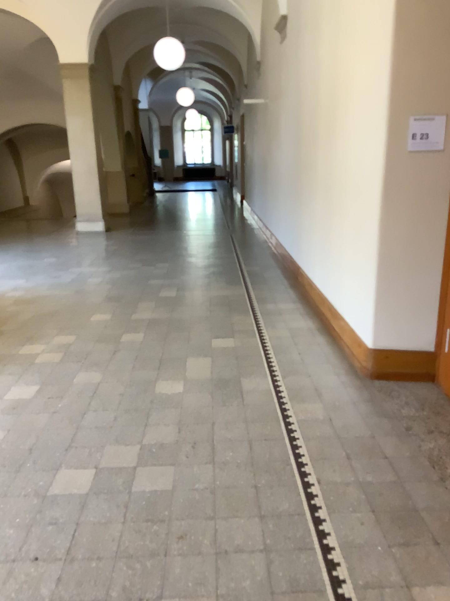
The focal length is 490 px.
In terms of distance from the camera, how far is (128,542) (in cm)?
205

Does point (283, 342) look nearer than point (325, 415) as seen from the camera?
No

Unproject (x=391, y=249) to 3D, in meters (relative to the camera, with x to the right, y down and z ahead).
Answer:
(1.11, -0.30, 3.27)

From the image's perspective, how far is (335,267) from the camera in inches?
170

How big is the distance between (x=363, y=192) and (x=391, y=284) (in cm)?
66

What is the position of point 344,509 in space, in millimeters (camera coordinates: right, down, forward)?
(540, 965, 2217)

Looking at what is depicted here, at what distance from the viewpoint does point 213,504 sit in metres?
2.26

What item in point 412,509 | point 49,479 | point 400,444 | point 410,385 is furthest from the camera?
point 410,385

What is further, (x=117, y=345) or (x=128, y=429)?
(x=117, y=345)

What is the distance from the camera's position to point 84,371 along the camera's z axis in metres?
3.68

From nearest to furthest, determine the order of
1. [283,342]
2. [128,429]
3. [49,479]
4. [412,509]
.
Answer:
[412,509]
[49,479]
[128,429]
[283,342]

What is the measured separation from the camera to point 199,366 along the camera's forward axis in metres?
3.76

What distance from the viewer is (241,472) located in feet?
8.17

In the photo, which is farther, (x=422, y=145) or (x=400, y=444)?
(x=422, y=145)

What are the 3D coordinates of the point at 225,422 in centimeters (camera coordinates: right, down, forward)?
(1, 77, 296)

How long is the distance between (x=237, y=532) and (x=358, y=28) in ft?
11.2

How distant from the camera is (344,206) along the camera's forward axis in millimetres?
3982

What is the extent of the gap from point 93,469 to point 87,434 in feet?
1.17

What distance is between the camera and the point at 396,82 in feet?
9.77

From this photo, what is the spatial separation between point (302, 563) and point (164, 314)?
3.23 m

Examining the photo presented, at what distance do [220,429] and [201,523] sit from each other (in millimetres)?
769

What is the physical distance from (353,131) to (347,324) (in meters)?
1.49

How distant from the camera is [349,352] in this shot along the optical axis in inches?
150
